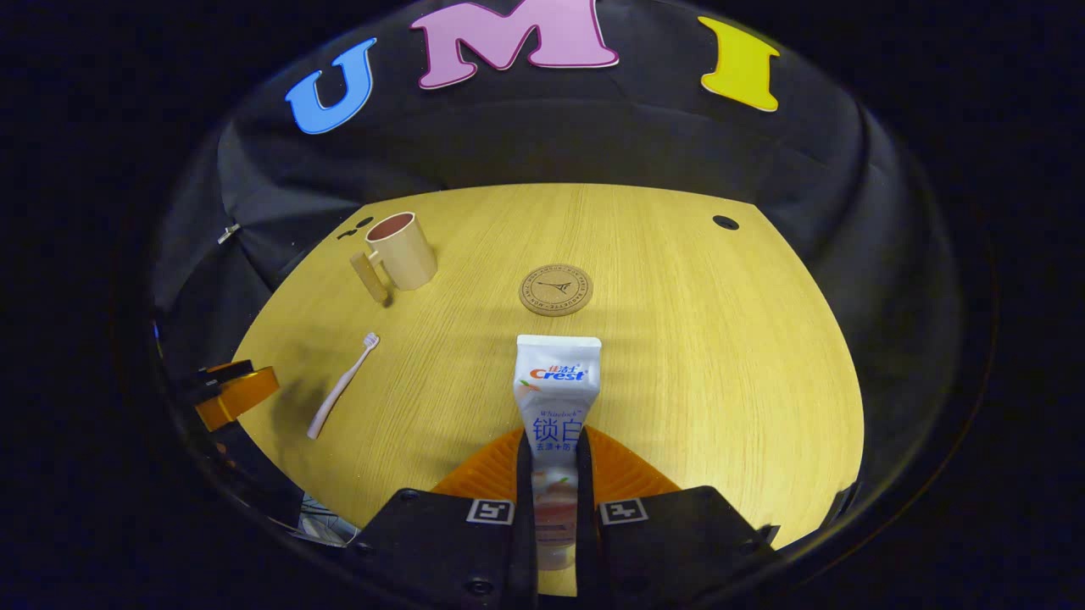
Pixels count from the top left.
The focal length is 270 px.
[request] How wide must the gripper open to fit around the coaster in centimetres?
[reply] 9.2 cm.
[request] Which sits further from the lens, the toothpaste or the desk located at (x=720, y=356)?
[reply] The desk.
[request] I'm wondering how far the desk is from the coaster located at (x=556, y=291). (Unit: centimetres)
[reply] 22.2 cm.
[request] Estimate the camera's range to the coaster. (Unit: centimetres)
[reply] 34.8 cm.
